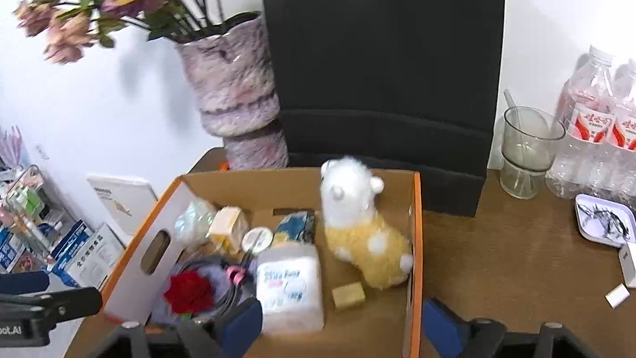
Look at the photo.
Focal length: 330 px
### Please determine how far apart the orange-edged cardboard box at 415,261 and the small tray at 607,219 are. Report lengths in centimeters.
30.6 centimeters

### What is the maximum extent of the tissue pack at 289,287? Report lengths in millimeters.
94 millimeters

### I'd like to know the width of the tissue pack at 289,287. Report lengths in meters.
0.064 meters

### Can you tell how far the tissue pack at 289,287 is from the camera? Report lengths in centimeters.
30.1 centimeters

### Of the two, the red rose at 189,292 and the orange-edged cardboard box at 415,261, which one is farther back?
the red rose

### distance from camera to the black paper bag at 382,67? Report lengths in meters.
0.304 meters

